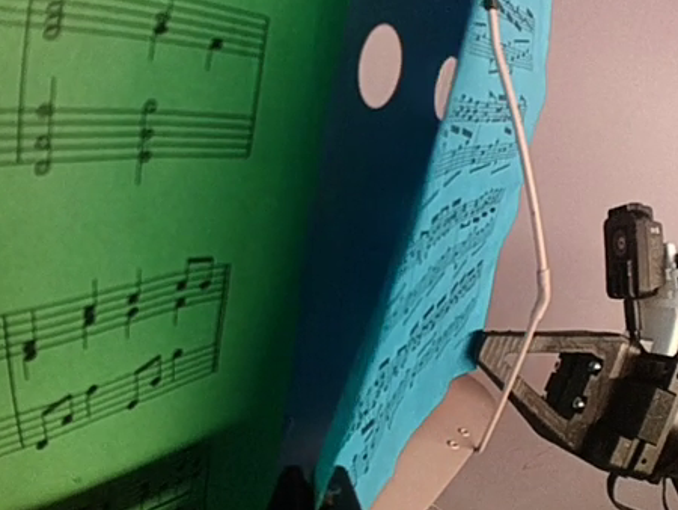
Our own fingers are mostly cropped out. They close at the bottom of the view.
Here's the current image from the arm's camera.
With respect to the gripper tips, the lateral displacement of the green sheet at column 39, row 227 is 1.4 inches left.
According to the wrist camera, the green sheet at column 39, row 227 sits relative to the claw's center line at 2.5 inches up.
